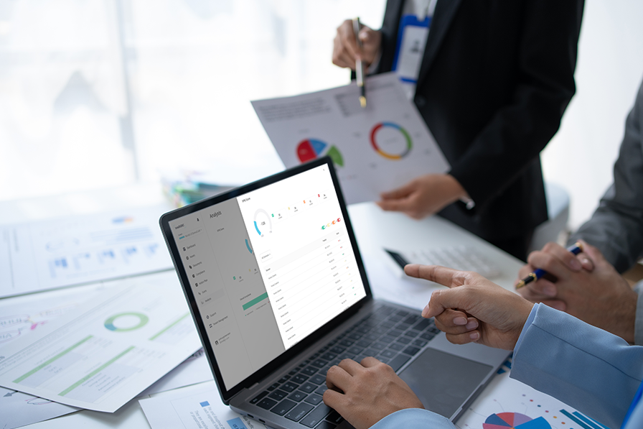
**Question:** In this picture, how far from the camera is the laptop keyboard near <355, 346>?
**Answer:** 27.7 inches

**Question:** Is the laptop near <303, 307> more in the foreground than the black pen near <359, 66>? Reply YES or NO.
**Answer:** YES

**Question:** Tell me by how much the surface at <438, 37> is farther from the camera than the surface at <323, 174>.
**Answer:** 12.7 inches

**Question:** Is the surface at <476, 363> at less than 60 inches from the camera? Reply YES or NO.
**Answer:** YES

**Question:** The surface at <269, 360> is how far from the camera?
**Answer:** 25.4 inches

